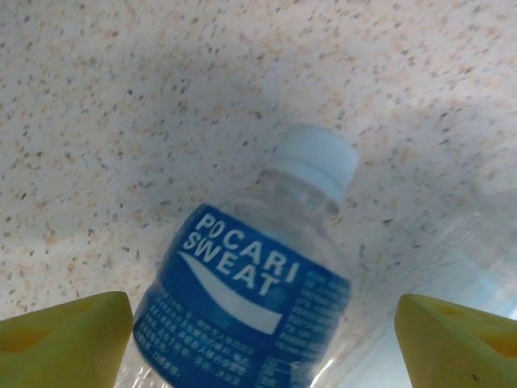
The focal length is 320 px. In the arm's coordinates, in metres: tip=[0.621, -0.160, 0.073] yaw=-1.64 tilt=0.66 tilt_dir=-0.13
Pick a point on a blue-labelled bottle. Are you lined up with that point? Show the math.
Blue-labelled bottle: at (246, 300)
Where the gripper would land if lowered straight down: (262, 309)
Error right in the image ≈ -0.005 m
Error up in the image ≈ 0.005 m
Image right, in the arm's axes = (cos(yaw), sin(yaw)) = (cos(-1.64), sin(-1.64)) = (-0.069, -0.998)
Image up, in the arm's axes = (-sin(yaw), cos(yaw)) = (0.998, -0.069)
Move = error right * image right + error up * image up = -0.005 * (-0.069, -0.998) + 0.005 * (0.998, -0.069) = (0.005, 0.005) m
Goal = tip + move = (0.621, -0.160) + (0.005, 0.005) = (0.626, -0.155) m
Length of the move = sqrt(0.005^2 + 0.005^2) = 0.007 m
Lined up (within 0.02 m)? 0.007 < 0.02, so yes
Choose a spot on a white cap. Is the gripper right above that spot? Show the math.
White cap: at (317, 158)
Where the gripper would land if lowered straight down: (262, 309)
Error right in the image ≈ 0.019 m
Error up in the image ≈ 0.047 m
Image right, in the arm's axes = (cos(yaw), sin(yaw)) = (cos(-1.64), sin(-1.64)) = (-0.069, -0.998)
Image up, in the arm's axes = (-sin(yaw), cos(yaw)) = (0.998, -0.069)
Move = error right * image right + error up * image up = 0.019 * (-0.069, -0.998) + 0.047 * (0.998, -0.069) = (0.046, -0.022) m
Goal = tip + move = (0.621, -0.160) + (0.046, -0.022) = (0.667, -0.182) m
Length of the move = sqrt(0.046^2 + (-0.022)^2) = 0.051 m
Lined up (within 0.02 m)? 0.051 >= 0.02, so no
